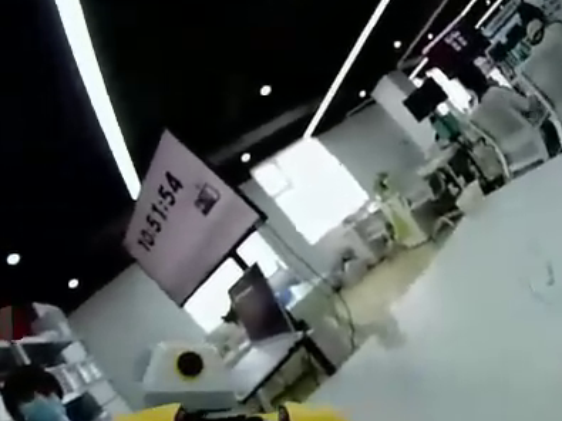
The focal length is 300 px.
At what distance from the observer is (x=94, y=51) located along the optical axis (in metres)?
1.33

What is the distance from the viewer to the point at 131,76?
227.4 centimetres

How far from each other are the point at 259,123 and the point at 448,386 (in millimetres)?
4403

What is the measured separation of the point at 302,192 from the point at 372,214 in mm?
1417

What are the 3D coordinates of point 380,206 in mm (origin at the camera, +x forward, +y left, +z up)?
(4045, -1384, 86)

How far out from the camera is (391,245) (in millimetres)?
4377

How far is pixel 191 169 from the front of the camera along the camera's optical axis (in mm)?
736

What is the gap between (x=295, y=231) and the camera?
508.2 centimetres

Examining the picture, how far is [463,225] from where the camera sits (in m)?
0.92

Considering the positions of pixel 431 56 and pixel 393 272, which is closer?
pixel 431 56

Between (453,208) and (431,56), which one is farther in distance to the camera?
(453,208)

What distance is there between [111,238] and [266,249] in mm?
2439

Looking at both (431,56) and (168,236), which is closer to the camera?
(168,236)

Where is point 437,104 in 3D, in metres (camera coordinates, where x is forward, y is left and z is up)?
(3.307, -2.004, 1.409)

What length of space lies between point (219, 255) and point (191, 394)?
2.090ft

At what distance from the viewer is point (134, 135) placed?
2870 mm

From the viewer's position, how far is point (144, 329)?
12.217ft
